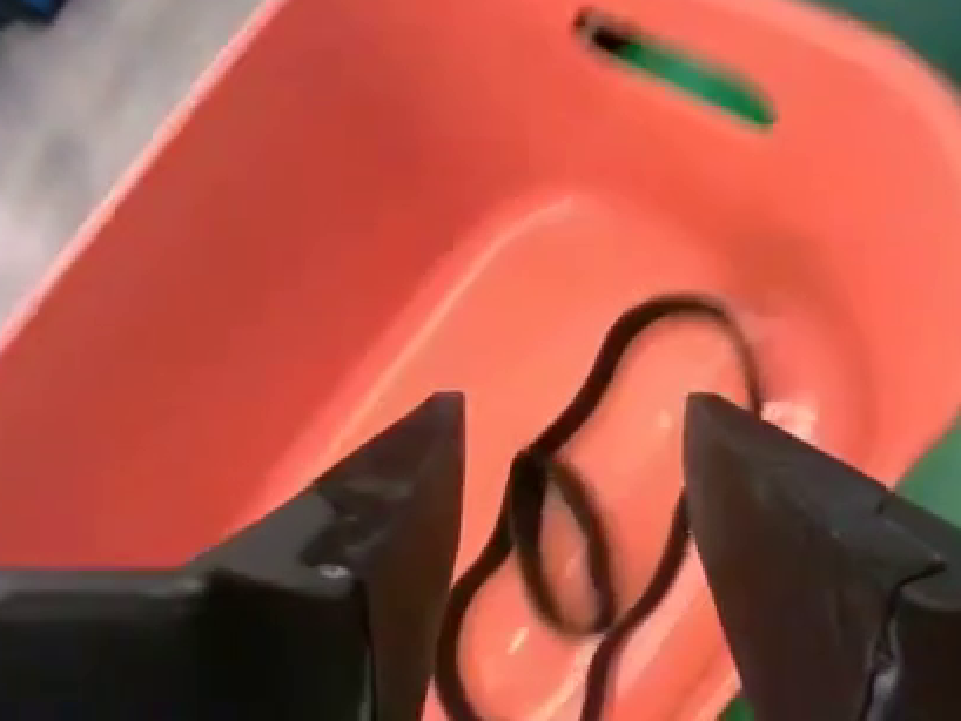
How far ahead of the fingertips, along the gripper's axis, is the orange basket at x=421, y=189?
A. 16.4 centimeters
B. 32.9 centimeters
A

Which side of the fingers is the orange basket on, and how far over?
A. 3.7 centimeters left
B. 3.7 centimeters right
A

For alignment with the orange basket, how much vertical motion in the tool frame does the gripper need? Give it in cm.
0.4 centimeters up

